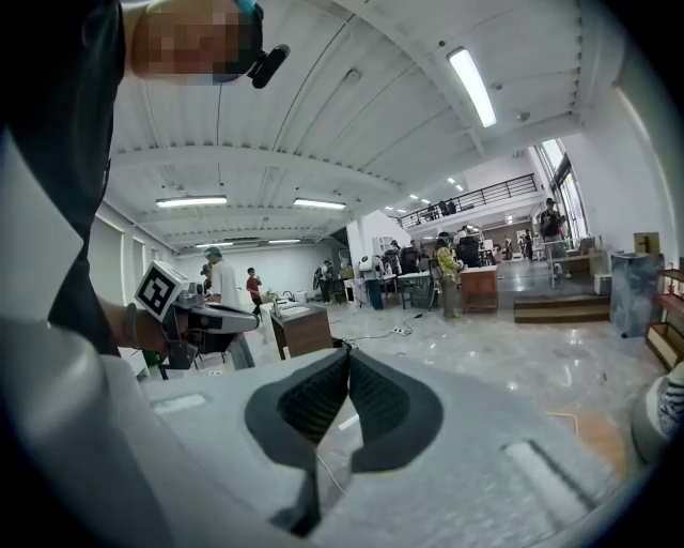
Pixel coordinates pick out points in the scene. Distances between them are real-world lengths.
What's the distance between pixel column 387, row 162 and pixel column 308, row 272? 426.4 centimetres
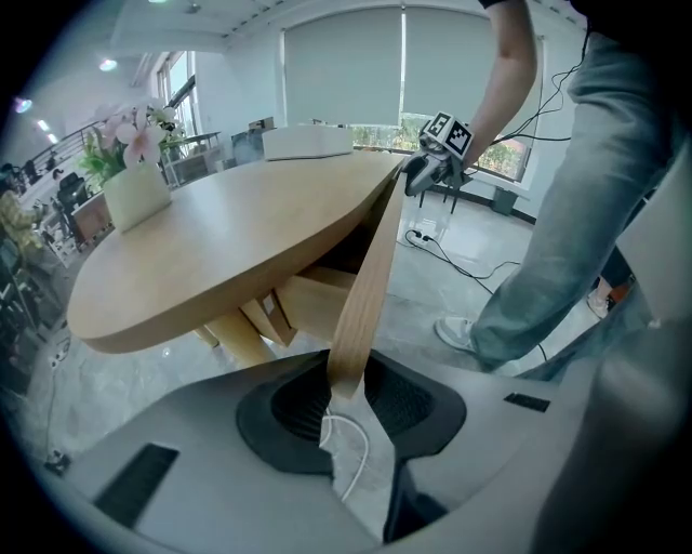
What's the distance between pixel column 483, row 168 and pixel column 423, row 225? 169.8 centimetres
